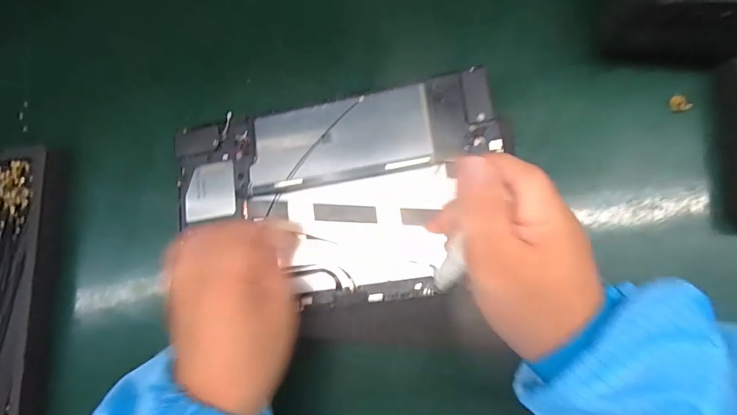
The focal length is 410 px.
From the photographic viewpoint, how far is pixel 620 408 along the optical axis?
0.543ft

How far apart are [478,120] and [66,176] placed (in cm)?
35.7

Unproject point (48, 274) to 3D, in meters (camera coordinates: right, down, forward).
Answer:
(-0.267, 0.056, 0.342)

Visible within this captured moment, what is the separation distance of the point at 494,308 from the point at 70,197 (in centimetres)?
37.5

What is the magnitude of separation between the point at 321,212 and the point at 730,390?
0.23 metres

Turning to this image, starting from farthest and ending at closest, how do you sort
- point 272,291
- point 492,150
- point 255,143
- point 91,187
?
point 91,187 > point 255,143 > point 492,150 > point 272,291

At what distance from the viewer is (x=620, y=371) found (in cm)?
16.9

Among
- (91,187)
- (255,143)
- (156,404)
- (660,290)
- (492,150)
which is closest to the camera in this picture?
(660,290)

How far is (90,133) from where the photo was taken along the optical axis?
400 mm

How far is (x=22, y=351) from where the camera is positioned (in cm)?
32.7

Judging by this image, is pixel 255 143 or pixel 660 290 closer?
pixel 660 290

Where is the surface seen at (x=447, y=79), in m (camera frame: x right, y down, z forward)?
(0.055, -0.089, 0.285)

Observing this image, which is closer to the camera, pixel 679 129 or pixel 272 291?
pixel 272 291

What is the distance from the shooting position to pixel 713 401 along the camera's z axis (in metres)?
0.16

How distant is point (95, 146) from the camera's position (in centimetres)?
40.6

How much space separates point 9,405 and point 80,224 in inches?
5.92

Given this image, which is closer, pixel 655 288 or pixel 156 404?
pixel 655 288

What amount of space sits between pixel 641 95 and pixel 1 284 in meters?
0.52

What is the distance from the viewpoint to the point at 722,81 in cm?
26.4

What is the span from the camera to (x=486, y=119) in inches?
10.83

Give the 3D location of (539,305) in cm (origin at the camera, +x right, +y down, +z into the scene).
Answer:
(7.7, 4.4, 18.5)

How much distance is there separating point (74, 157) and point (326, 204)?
10.34 inches

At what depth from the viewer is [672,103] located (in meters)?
0.28
